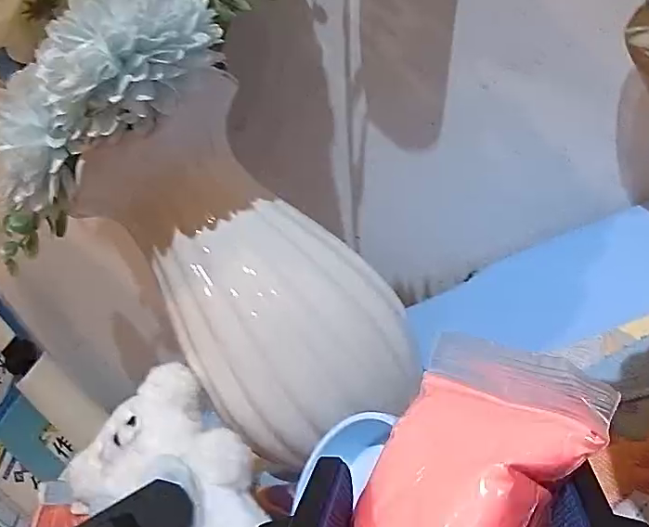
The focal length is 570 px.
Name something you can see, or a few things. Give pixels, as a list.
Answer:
- clear zip bag (466,493)

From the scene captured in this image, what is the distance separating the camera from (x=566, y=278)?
26.3cm

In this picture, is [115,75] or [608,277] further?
[608,277]

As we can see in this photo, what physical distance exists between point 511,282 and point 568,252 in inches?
1.39

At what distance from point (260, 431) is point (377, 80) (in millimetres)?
192

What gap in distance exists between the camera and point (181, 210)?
0.210m

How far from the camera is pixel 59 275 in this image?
1.620 ft

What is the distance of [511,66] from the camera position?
0.270 metres

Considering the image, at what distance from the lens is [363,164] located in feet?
1.086

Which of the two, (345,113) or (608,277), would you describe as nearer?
(608,277)

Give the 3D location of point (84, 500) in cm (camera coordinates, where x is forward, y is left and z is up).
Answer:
(19.8, 9.9, -8.8)

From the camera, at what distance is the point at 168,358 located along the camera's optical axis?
49.9cm

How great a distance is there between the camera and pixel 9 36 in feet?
0.723

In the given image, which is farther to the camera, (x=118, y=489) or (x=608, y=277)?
(x=608, y=277)

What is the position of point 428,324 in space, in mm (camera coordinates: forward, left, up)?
(315, -58, -34)

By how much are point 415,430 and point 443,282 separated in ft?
0.816

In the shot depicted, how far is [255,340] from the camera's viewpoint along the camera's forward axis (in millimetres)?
207

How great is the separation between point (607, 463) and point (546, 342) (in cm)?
9.3
